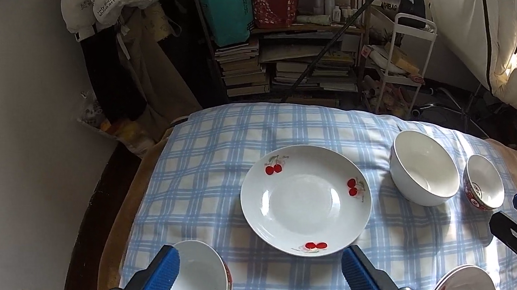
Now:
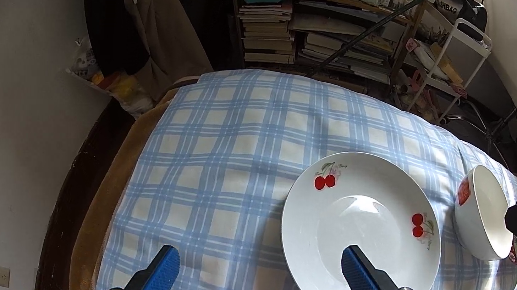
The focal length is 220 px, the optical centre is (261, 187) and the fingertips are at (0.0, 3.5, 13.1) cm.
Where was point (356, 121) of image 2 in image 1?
[298, 125]
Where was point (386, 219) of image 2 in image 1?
[325, 187]
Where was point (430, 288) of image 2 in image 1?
[367, 227]
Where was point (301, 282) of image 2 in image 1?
[261, 233]
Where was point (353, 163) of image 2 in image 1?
[293, 153]
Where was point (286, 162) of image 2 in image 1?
[248, 162]
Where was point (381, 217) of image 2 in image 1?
[321, 187]
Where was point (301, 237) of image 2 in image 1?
[259, 205]
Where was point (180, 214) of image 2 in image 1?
[181, 205]
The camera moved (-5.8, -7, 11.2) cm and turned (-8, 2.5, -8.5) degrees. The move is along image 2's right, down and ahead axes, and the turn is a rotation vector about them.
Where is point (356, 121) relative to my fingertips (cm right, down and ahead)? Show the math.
Match in image 1: (298, 125)
Lens distortion: too large to triangulate
Depth by eye: about 27.8 cm
Right of the camera: about 13.4 cm
Down from the camera: about -9.4 cm
Offset = (right, down, depth) - fingertips = (13.4, -9.4, 27.8) - (0.0, 3.5, 13.1) = (13.4, -12.9, 14.7) cm
Is that point where the fingertips would close? no
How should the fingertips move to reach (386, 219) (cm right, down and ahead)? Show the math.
Match in image 1: (325, 187)
Lens distortion: too large to triangulate
Depth by eye: about 22.3 cm
Right of the camera: about 14.5 cm
Down from the camera: about 3.7 cm
Offset = (right, down, depth) - fingertips = (14.5, 3.7, 22.3) - (0.0, 3.5, 13.1) = (14.5, 0.2, 9.2) cm
Is that point where the fingertips would close? no
